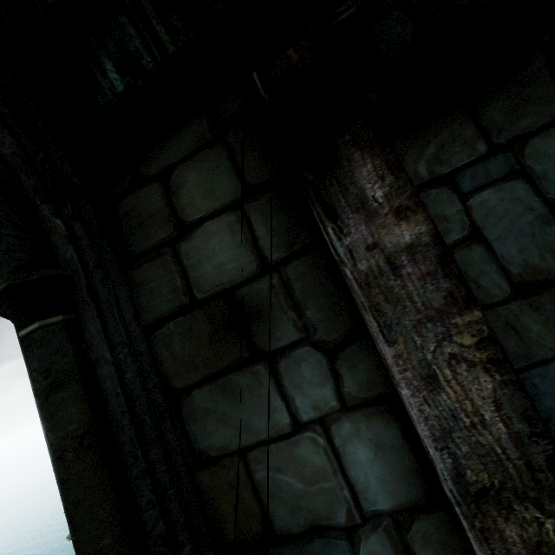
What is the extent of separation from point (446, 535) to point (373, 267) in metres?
0.89

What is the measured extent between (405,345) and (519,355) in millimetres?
812

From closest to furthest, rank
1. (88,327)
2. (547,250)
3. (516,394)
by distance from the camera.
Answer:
(516,394), (88,327), (547,250)

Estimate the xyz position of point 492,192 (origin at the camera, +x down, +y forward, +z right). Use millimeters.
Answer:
(-416, 1366, 1061)

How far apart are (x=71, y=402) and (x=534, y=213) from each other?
2138mm

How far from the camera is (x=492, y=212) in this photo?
1.36m

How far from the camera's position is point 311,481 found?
101cm

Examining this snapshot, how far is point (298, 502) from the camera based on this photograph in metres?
1.02

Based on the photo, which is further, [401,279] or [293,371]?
[293,371]

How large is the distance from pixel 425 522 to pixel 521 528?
0.85 ft

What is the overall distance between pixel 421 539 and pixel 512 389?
0.57 metres

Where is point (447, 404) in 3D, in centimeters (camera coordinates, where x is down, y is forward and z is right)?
(41, 88, 54)

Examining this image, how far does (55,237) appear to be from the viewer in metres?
1.13

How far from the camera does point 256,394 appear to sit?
42.4 inches

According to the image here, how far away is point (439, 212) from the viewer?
55.9 inches

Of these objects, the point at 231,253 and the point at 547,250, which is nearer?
the point at 231,253

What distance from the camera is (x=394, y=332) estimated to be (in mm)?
937

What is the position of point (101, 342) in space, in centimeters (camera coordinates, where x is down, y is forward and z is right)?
(26, 109, -69)

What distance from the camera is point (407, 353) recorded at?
0.92 m

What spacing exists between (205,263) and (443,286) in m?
0.88

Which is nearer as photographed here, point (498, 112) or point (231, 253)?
point (231, 253)

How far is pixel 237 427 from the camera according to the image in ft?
3.58

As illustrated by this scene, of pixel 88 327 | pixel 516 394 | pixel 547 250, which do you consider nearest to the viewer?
pixel 516 394
